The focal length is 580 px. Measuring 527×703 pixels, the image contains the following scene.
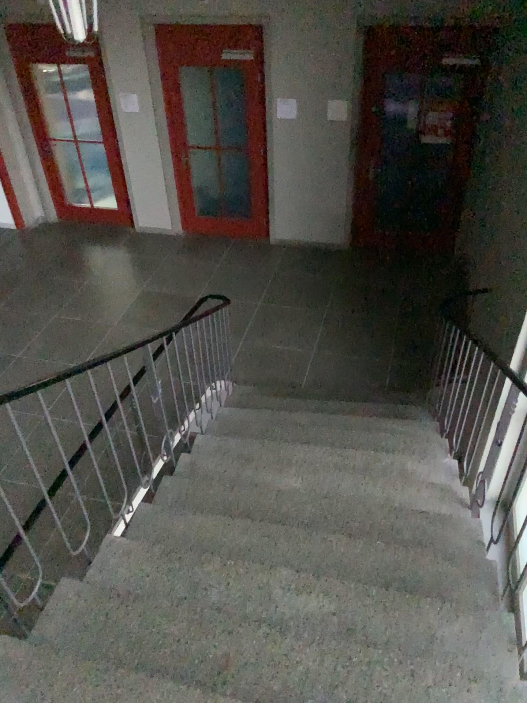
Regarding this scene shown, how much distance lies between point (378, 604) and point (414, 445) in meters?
1.76

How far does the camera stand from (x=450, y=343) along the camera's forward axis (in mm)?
4266

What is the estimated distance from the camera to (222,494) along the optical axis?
297 centimetres

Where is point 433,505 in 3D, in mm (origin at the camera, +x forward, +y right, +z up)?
(2971, 876, -824)

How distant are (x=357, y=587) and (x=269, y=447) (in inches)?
57.7

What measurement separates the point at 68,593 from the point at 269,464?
4.96 feet

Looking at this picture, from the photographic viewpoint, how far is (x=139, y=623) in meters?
1.97

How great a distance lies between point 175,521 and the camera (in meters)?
2.66

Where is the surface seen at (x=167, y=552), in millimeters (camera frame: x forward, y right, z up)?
(2410, -393, -862)

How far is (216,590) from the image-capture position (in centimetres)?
219

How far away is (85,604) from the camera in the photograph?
6.64 ft

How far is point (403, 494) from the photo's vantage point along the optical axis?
308 centimetres

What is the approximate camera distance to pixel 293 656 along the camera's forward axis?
1.87m

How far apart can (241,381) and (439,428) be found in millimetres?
1647

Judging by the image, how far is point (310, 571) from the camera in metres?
2.33

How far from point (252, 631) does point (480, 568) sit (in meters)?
1.06

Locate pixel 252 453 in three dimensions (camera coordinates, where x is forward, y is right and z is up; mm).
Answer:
(3537, -60, -664)
